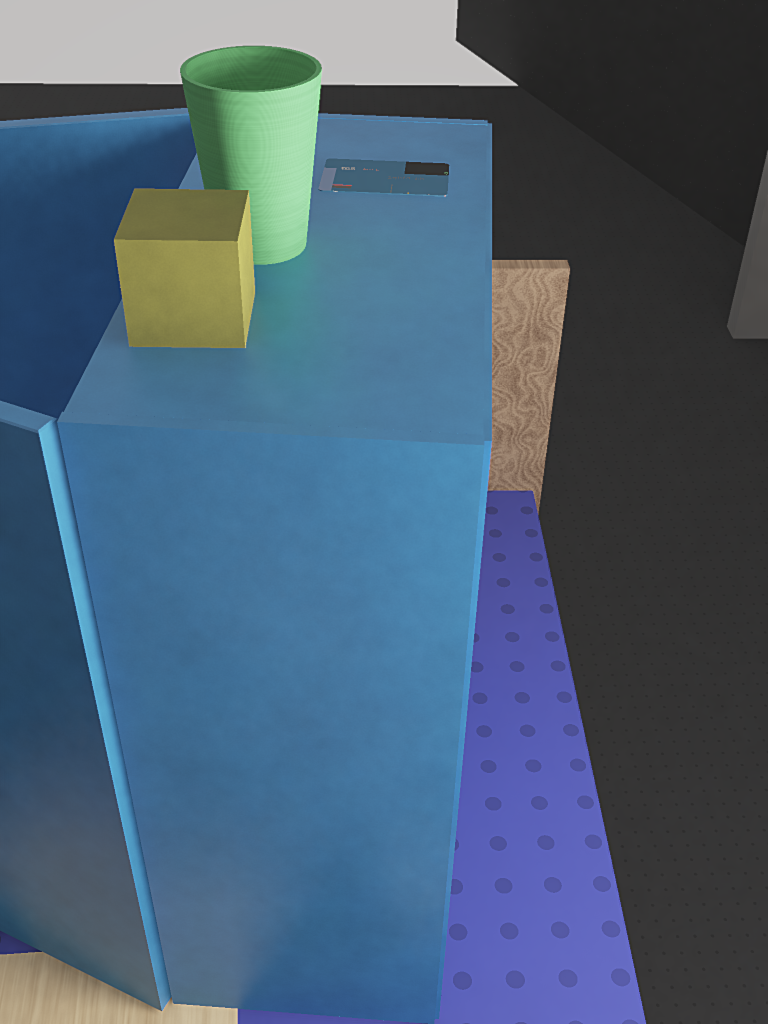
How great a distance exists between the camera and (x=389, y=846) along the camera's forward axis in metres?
0.750

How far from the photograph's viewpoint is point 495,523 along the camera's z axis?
4.489ft

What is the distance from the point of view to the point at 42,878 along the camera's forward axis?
0.847m

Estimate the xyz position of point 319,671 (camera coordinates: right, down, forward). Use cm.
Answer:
(-3.6, 9.0, 65.0)

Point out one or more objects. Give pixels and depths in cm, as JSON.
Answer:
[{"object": "cup", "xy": [258, 136], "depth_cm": 62.5}, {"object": "card", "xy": [385, 177], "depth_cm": 78.2}]

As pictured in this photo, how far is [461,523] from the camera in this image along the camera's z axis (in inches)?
22.60

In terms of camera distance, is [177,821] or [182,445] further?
[177,821]

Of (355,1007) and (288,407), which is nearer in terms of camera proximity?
(288,407)

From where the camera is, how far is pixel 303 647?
2.095 feet

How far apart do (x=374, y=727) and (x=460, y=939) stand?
36.1 cm

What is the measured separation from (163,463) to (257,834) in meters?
0.302

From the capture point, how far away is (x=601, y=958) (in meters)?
0.939

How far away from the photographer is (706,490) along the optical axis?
8.493 feet

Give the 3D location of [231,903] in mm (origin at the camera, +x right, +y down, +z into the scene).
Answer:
(-107, 274, 806)

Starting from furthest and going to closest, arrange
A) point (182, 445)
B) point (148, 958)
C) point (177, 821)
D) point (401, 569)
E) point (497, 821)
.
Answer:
point (497, 821), point (148, 958), point (177, 821), point (401, 569), point (182, 445)

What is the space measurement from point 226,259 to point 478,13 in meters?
4.692

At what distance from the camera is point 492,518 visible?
137.5 centimetres

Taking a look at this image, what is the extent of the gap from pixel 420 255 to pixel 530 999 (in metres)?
0.590
